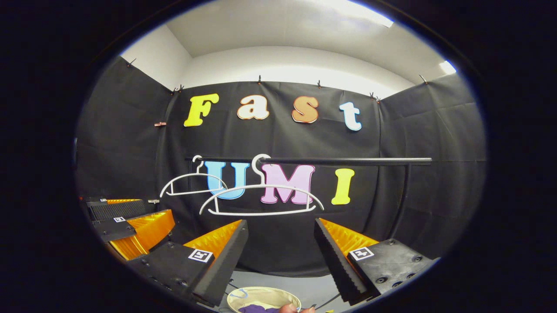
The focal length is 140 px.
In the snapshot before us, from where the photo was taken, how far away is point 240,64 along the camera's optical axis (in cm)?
114.4

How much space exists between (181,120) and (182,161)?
0.376 metres

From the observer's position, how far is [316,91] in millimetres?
993

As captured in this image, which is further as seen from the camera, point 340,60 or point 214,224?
point 340,60

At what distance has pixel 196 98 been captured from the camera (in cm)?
91.0

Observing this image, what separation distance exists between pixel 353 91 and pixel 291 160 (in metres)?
1.212

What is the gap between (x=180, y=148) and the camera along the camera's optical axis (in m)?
0.878

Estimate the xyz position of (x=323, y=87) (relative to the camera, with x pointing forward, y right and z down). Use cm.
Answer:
(100.4, 38.0, -71.0)

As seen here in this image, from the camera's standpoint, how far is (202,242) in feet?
0.266

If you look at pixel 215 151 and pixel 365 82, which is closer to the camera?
pixel 215 151

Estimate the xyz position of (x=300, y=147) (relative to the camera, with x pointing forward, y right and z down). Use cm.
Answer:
(94.9, 15.0, -9.7)

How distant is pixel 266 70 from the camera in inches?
45.44

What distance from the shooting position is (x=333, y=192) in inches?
37.32

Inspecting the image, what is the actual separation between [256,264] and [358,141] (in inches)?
57.21

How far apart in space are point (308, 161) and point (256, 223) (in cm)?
79.8

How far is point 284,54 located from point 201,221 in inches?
83.20

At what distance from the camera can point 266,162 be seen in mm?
374

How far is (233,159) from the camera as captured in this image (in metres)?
0.438

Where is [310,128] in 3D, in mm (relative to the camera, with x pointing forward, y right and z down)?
(966, 229, -258)

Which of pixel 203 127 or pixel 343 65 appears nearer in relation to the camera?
pixel 203 127

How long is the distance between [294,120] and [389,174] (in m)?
0.932
